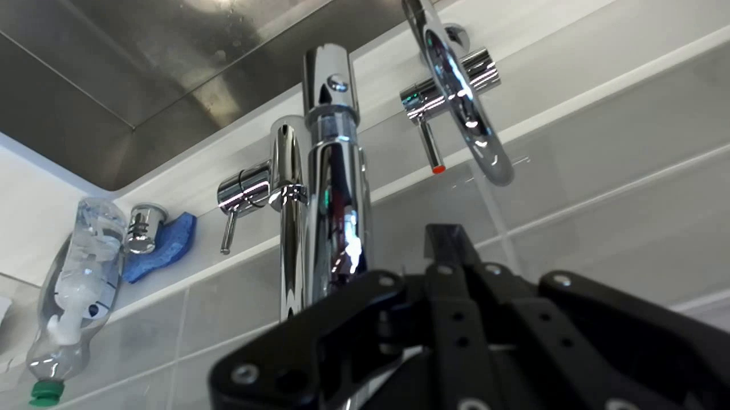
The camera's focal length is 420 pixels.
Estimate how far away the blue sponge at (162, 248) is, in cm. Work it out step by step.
Real size ~ 12.7 cm
Edge pixels: (128, 282), (195, 216)
Apparent size = sqrt((195 - 128)**2 + (282 - 216)**2) = 94 px
Depth = focal length * real size / apparent size = 420 * 12.7 / 94 = 56.7 cm
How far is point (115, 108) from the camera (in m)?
0.666
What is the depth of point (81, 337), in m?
0.508
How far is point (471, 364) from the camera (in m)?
0.080
